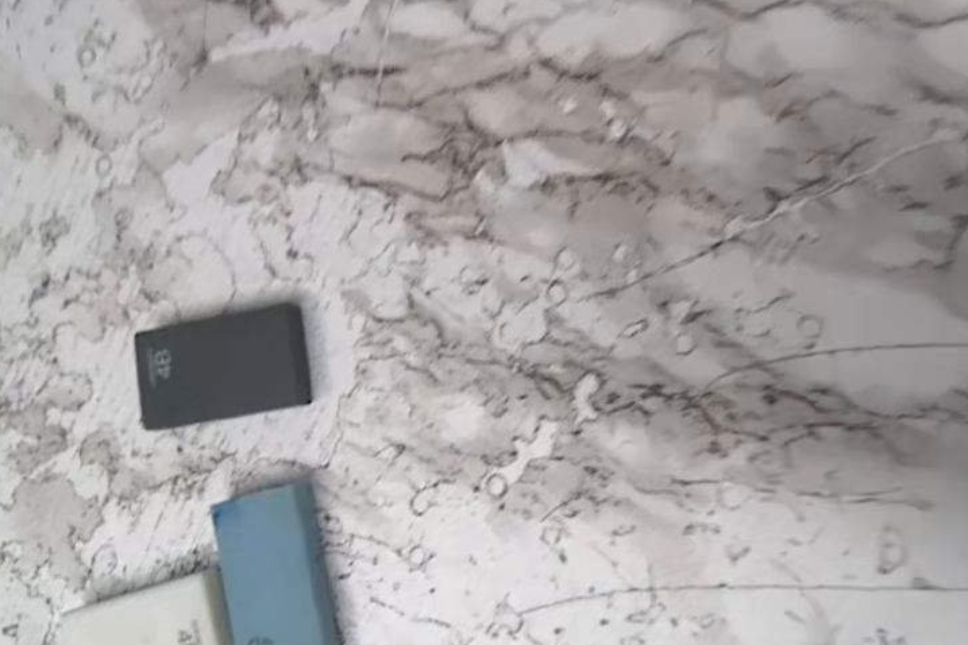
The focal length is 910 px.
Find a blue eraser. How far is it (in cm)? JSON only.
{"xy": [269, 525], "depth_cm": 23.3}
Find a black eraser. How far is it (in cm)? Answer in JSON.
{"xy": [223, 367], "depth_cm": 23.9}
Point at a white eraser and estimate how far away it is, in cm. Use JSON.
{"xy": [151, 637], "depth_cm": 23.9}
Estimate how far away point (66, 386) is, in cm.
25.9
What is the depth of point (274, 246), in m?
0.247
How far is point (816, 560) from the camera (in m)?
0.212
